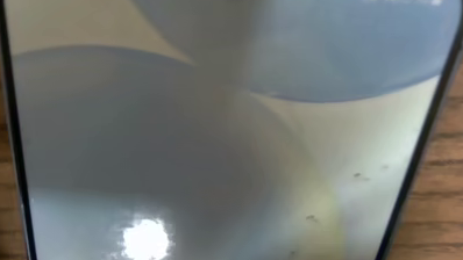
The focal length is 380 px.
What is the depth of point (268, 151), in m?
0.07
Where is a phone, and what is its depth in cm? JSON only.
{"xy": [226, 89], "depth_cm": 6.5}
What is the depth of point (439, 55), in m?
0.06
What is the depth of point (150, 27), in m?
0.06
